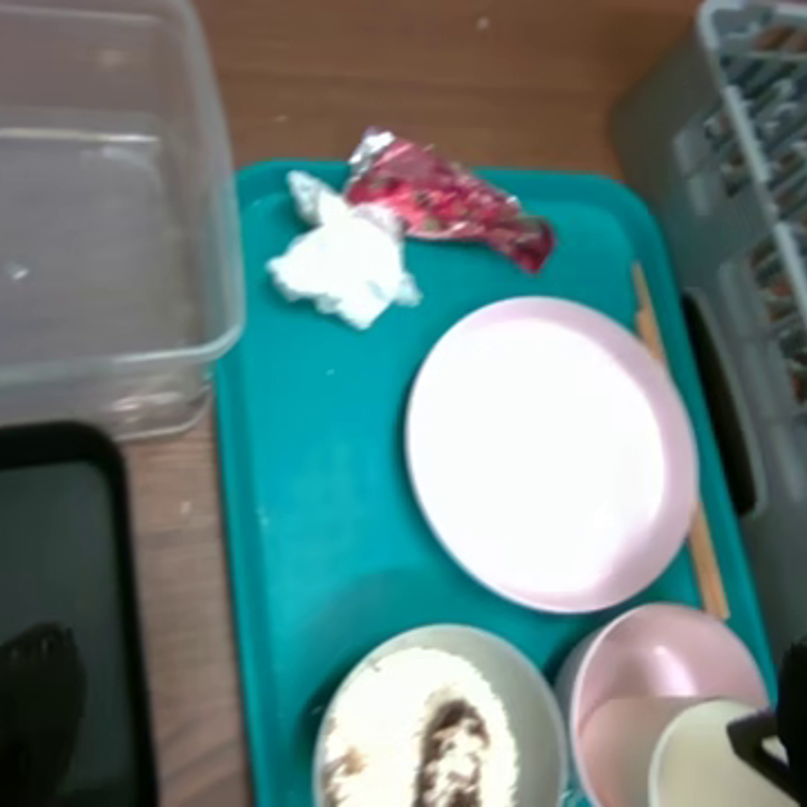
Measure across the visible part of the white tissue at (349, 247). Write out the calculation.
True size: about 6.6 cm
Edges: (323, 310), (368, 205)
Size in pixels = sqrt((368 - 323)^2 + (310 - 205)^2) = 114 px
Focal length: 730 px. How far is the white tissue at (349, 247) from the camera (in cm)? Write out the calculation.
Distance from the camera = focal length * true size / size in pixels = 730 * 6.6 / 114 = 42.3 cm
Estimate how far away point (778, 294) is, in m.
0.432
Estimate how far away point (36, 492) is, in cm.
34.8
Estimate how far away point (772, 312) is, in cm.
43.4
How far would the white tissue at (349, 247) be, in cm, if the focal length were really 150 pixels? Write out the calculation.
Distance from the camera = focal length * true size / size in pixels = 150 * 6.6 / 114 = 8.7 cm
